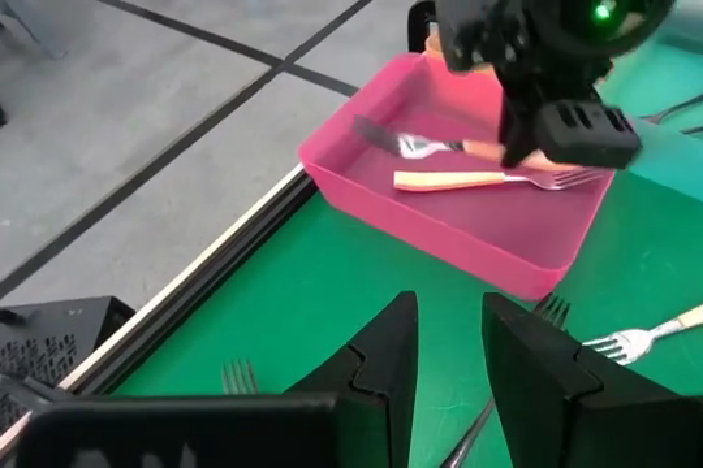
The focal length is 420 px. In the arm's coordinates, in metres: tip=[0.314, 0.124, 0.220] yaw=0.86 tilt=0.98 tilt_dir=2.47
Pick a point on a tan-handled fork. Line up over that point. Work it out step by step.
Tan-handled fork: pixel (624, 346)
Spot straight below the gripper: (445, 458)
Offset right in the image ≈ 0.142 m
Offset up in the image ≈ 0.075 m
Image right, in the arm's axes = (cos(yaw), sin(yaw)) = (cos(0.86), sin(0.86)) = (0.652, 0.758)
Image up, in the arm's axes = (-sin(yaw), cos(yaw)) = (-0.758, 0.652)
Move = offset right × image right + offset up × image up = 0.142 × (0.652, 0.758) + 0.075 × (-0.758, 0.652) = (0.036, 0.157) m
Goal = tip + move = (0.314, 0.124) + (0.036, 0.157) = (0.350, 0.281) m
Distance to move = √(0.036² + 0.157²) = 0.161 m
Lined up to begin with (within 0.02 m)? 0.161 ≥ 0.02, so no
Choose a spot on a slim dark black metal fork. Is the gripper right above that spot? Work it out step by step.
Slim dark black metal fork: pixel (237, 372)
Spot straight below the gripper: (445, 458)
Offset right in the image ≈ -0.158 m
Offset up in the image ≈ 0.061 m
Image right, in the arm's axes = (cos(yaw), sin(yaw)) = (cos(0.86), sin(0.86)) = (0.652, 0.758)
Image up, in the arm's axes = (-sin(yaw), cos(yaw)) = (-0.758, 0.652)
Move = offset right × image right + offset up × image up = -0.158 × (0.652, 0.758) + 0.061 × (-0.758, 0.652) = (-0.149, -0.080) m
Goal = tip + move = (0.314, 0.124) + (-0.149, -0.080) = (0.165, 0.044) m
Distance to move = √((-0.149)² + (-0.080)²) = 0.169 m
Lined up (within 0.02 m)? 0.169 ≥ 0.02, so no
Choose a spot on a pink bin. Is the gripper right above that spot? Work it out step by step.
Pink bin: pixel (503, 232)
Spot straight below the gripper: (445, 458)
Offset right in the image ≈ 0.064 m
Offset up in the image ≈ 0.190 m
Image right, in the arm's axes = (cos(yaw), sin(yaw)) = (cos(0.86), sin(0.86)) = (0.652, 0.758)
Image up, in the arm's axes = (-sin(yaw), cos(yaw)) = (-0.758, 0.652)
Move = offset right × image right + offset up × image up = 0.064 × (0.652, 0.758) + 0.190 × (-0.758, 0.652) = (-0.102, 0.172) m
Goal = tip + move = (0.314, 0.124) + (-0.102, 0.172) = (0.212, 0.296) m
Distance to move = √((-0.102)² + 0.172²) = 0.200 m
Lined up (within 0.02 m)? 0.200 ≥ 0.02, so no
